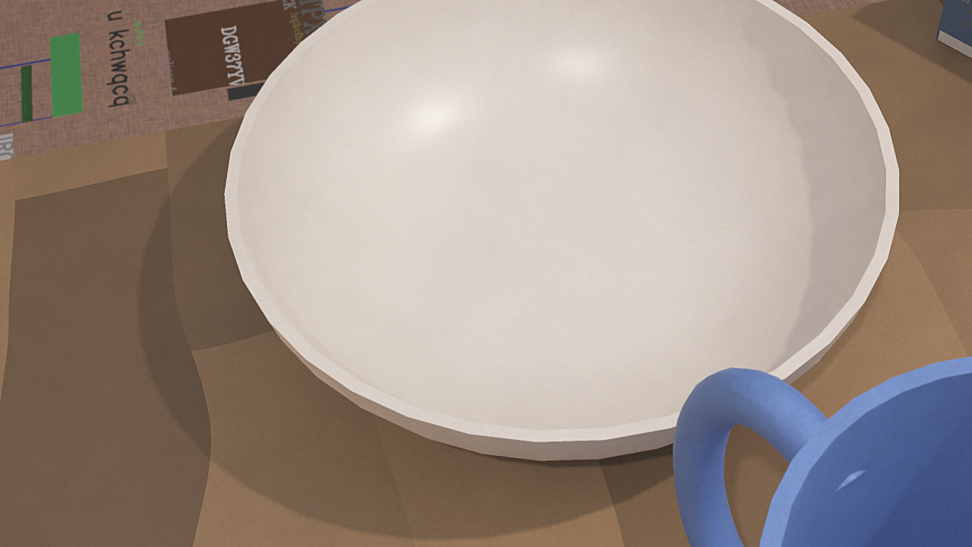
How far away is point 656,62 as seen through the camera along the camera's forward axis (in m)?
0.42

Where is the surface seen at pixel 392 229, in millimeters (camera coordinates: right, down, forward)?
(-25, -12, 405)

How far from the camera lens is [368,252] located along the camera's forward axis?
15.64 inches

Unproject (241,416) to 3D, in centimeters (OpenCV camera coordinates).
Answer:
(-6.1, 3.6, 37.5)

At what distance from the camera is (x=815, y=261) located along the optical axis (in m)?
0.38

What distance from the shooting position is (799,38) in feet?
1.29

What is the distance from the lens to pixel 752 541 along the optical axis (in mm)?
345

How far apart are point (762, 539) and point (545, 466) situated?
0.15 m

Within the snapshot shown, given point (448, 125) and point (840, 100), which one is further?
point (448, 125)

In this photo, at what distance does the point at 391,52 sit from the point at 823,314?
142 mm

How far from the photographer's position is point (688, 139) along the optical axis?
0.42 meters

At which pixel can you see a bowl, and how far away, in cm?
[559, 211], 40.8 cm

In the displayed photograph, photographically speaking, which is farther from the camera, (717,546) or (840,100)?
(840,100)

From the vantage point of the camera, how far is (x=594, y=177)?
415 mm

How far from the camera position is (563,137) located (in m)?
0.42

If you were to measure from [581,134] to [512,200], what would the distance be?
0.03m

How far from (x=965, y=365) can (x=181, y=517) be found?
0.643ft

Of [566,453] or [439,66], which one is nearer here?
[566,453]
